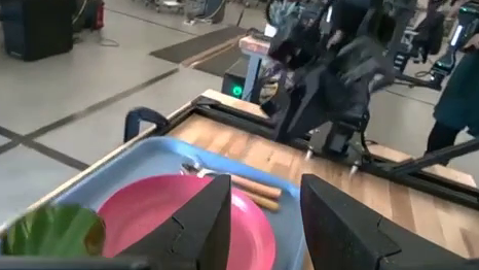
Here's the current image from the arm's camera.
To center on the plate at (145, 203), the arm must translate left.
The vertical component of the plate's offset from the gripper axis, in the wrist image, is 9 in down.
